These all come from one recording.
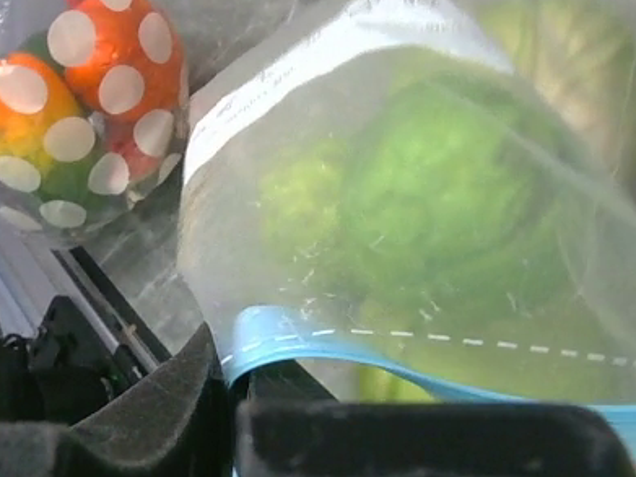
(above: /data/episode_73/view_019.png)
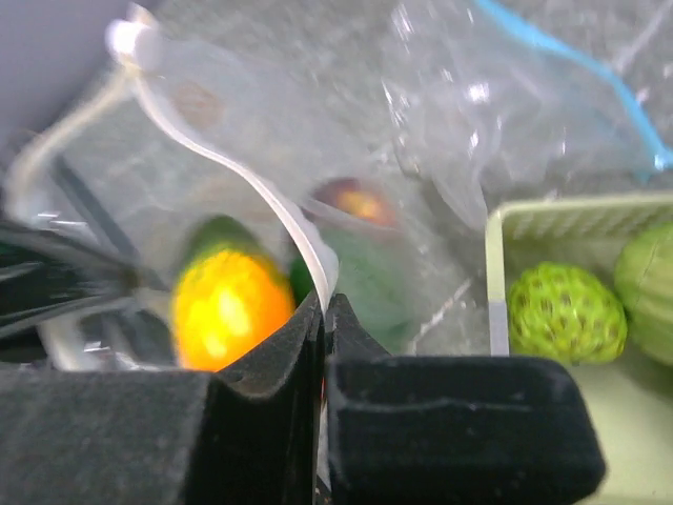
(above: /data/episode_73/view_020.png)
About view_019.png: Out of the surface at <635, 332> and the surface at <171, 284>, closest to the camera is the surface at <635, 332>.
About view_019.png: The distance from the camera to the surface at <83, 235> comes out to 42.7cm.
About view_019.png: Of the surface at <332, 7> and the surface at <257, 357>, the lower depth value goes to the surface at <257, 357>.
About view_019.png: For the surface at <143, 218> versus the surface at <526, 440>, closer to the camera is the surface at <526, 440>.
